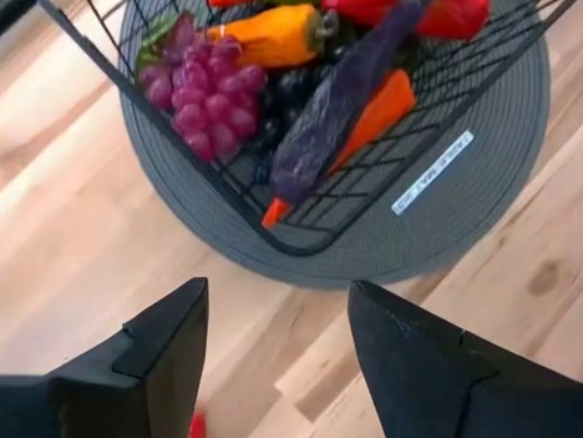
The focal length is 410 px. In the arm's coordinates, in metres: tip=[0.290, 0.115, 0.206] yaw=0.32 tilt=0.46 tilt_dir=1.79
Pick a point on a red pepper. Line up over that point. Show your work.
Red pepper: pixel (455, 18)
Where the gripper would land: (249, 282)
Offset right in the image ≈ 0.147 m
Offset up in the image ≈ 0.189 m
Image right, in the arm's axes = (cos(yaw), sin(yaw)) = (cos(0.32), sin(0.32)) = (0.949, 0.315)
Image up, in the arm's axes = (-sin(yaw), cos(yaw)) = (-0.315, 0.949)
Move = offset right × image right + offset up × image up = 0.147 × (0.949, 0.315) + 0.189 × (-0.315, 0.949) = (0.080, 0.226) m
Goal = tip + move = (0.290, 0.115) + (0.080, 0.226) = (0.370, 0.341) m
Length of the move = √(0.080² + 0.226²) = 0.240 m
Already lined up (within 0.02 m)? 0.240 ≥ 0.02, so no
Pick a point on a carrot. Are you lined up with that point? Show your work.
Carrot: pixel (391, 104)
Where the gripper would land: (249, 282)
Offset right in the image ≈ 0.094 m
Offset up in the image ≈ 0.122 m
Image right, in the arm's axes = (cos(yaw), sin(yaw)) = (cos(0.32), sin(0.32)) = (0.949, 0.315)
Image up, in the arm's axes = (-sin(yaw), cos(yaw)) = (-0.315, 0.949)
Move = offset right × image right + offset up × image up = 0.094 × (0.949, 0.315) + 0.122 × (-0.315, 0.949) = (0.051, 0.145) m
Goal = tip + move = (0.290, 0.115) + (0.051, 0.145) = (0.341, 0.260) m
Length of the move = √(0.051² + 0.145²) = 0.154 m
Lined up (within 0.02 m)? 0.154 ≥ 0.02, so no
